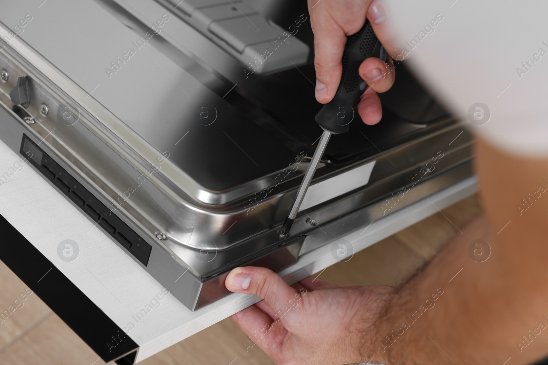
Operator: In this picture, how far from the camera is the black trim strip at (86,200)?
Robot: Approximately 57.9 cm.
